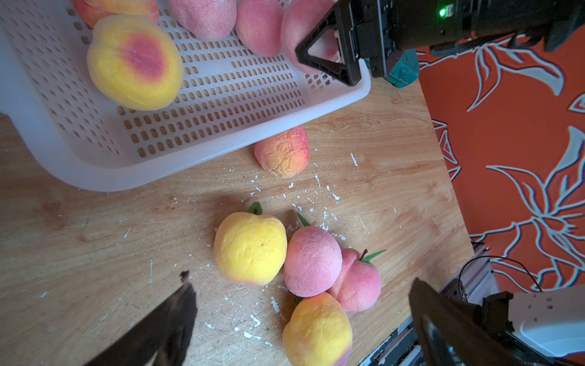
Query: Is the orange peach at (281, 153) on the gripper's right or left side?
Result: Left.
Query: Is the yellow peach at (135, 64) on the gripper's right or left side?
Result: Left.
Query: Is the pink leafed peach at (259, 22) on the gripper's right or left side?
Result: Left.
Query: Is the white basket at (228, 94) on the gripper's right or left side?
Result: Left.
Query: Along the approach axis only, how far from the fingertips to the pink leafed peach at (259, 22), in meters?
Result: 0.273 m.
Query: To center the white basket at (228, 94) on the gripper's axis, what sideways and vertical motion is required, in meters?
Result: 0.095 m left, 0.055 m up.
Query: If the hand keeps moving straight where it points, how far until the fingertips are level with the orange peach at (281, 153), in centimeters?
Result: 17.5 cm.
